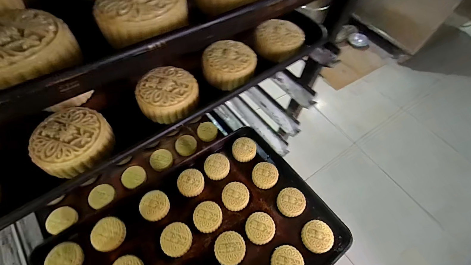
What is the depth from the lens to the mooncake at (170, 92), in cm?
26.1
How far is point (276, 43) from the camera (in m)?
0.315
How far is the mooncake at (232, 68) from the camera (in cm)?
29.5
